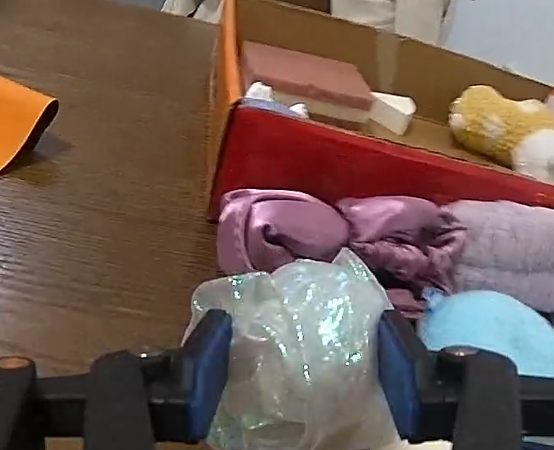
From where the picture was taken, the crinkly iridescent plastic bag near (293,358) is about 14.4 cm away.
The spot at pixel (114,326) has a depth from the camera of 25.3 cm.
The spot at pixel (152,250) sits 30.0 cm from the camera.
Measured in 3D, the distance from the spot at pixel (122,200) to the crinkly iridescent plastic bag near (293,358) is 20.5 cm.
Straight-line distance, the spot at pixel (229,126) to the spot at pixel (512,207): 15.7 cm.
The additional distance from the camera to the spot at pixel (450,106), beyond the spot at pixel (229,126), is 24.7 cm.
